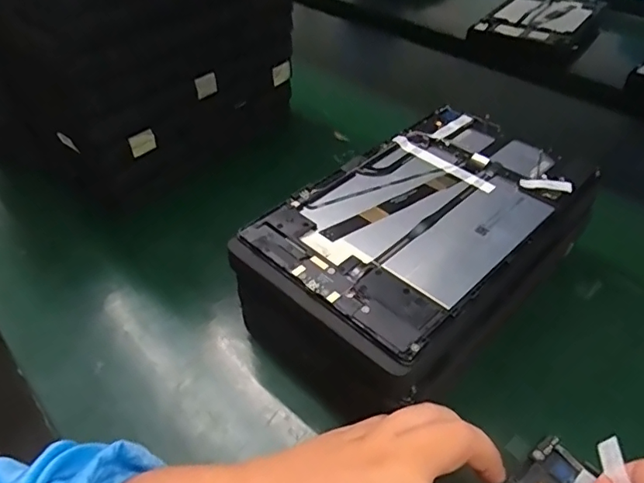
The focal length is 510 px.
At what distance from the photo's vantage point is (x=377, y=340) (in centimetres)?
27.9

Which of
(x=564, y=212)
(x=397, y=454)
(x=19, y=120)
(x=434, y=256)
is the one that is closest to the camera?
(x=397, y=454)

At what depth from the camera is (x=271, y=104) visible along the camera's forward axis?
1.885 feet

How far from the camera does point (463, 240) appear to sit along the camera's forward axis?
33.9cm

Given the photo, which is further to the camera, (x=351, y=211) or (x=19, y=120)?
(x=19, y=120)

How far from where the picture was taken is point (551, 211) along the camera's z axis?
1.171 ft

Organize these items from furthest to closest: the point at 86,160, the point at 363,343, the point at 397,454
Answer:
the point at 86,160
the point at 363,343
the point at 397,454

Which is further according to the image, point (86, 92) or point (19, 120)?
point (19, 120)

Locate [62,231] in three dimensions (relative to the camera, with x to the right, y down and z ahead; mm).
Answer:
(-239, -10, 470)

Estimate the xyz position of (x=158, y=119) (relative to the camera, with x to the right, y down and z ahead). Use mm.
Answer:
(-155, -116, 486)

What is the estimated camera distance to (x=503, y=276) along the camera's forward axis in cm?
32.1

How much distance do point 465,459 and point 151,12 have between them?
410 mm

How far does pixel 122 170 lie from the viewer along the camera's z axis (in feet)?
1.571

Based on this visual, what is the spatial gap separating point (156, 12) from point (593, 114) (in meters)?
0.894

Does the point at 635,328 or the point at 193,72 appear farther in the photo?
the point at 193,72

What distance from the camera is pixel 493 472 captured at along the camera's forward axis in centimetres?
25.6

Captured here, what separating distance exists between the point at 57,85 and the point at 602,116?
97.3 centimetres

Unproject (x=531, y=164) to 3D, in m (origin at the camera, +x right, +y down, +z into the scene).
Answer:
(0.162, -0.060, 0.397)

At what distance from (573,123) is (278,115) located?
2.407ft

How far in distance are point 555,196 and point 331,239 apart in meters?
0.167

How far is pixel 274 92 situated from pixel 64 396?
1.227ft

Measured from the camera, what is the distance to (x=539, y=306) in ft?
1.274

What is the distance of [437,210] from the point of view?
36.5 cm
